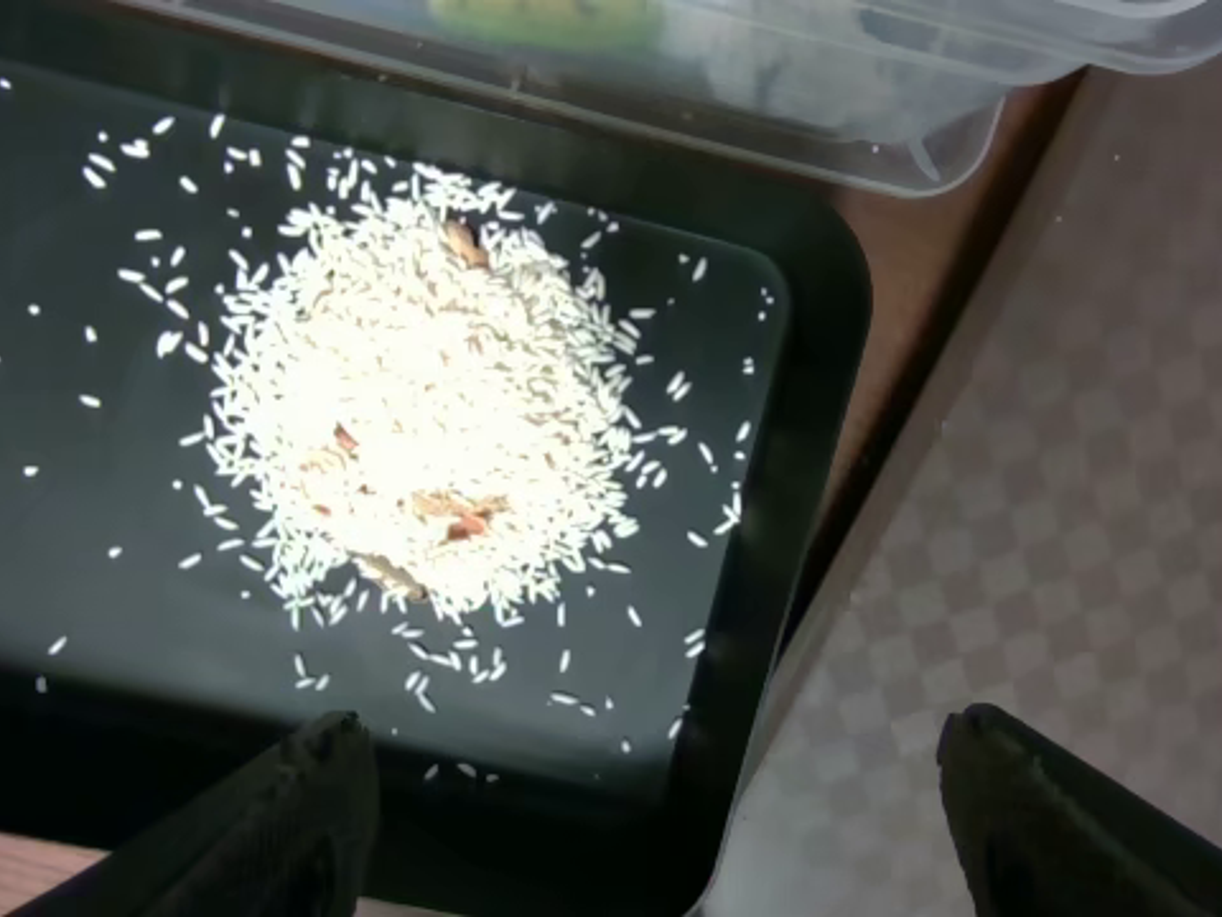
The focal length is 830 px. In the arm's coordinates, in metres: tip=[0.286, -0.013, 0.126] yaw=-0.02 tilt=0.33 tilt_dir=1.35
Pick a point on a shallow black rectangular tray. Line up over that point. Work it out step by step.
Shallow black rectangular tray: at (72, 762)
Spot straight below the gripper: (617, 518)
Gap right in the picture ≈ -0.148 m
Gap up in the picture ≈ -0.066 m
Picture right, in the arm's axes = (cos(yaw), sin(yaw)) = (cos(-0.02), sin(-0.02)) = (1.000, -0.020)
Picture up, in the arm's axes = (-sin(yaw), cos(yaw)) = (0.020, 1.000)
Move = gap right * picture right + gap up * picture up = -0.148 * (1.000, -0.020) + (-0.066) * (0.020, 1.000) = (-0.149, -0.063) m
New position = tip + move = (0.286, -0.013) + (-0.149, -0.063) = (0.137, -0.076) m
Distance to move = sqrt((-0.149)^2 + (-0.063)^2) = 0.162 m
Lined up before moving (within 0.02 m)? 0.162 >= 0.02, so no
